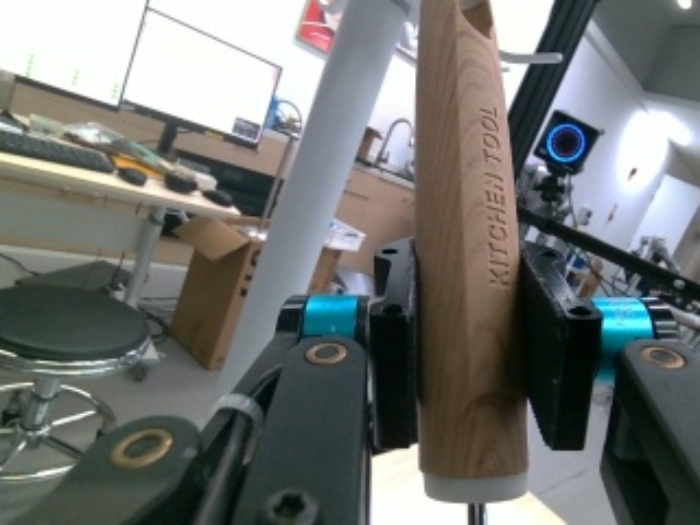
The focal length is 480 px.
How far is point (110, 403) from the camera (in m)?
1.397
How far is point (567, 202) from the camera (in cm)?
137.4
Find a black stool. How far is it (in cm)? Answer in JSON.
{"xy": [51, 333], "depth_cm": 92.0}
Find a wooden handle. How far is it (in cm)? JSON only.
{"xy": [473, 399], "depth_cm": 8.8}
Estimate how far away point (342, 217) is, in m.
3.195
